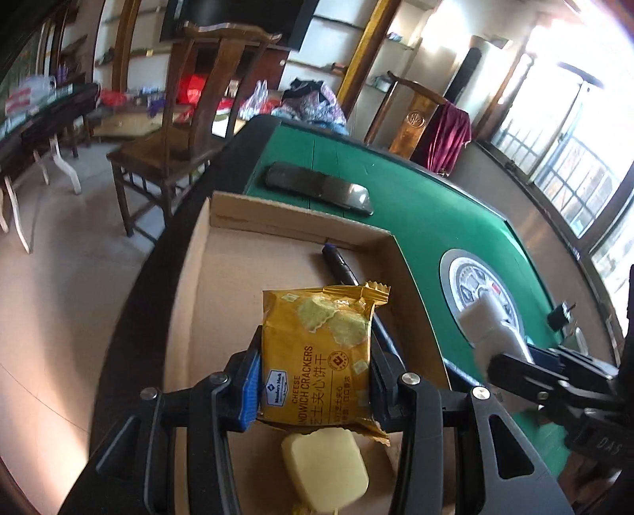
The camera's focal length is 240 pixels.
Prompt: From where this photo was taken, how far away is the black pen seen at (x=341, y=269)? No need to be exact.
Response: 0.23 meters

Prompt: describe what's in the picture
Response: A gripper holds a yellow cracker packet over an open cardboard box on a green-topped table, with wooden chairs and bright windows behind.

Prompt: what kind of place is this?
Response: an indoor room with tables and chairs

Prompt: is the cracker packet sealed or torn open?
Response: looks sealed

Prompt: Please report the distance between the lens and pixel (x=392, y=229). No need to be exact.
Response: 0.34 meters

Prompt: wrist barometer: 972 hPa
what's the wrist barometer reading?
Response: 972 hPa

